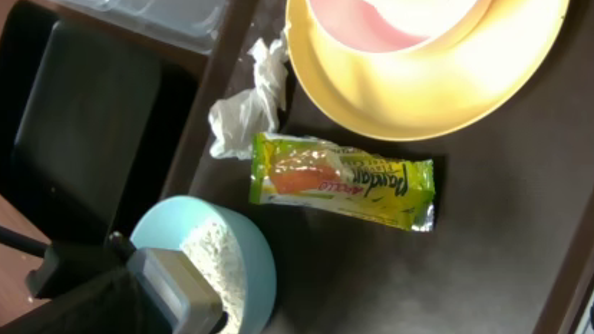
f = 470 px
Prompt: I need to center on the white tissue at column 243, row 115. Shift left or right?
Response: left

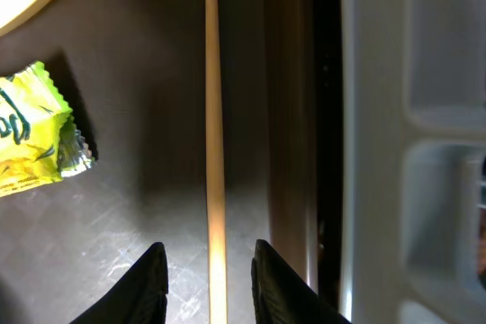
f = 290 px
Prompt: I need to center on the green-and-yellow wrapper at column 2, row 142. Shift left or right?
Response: left

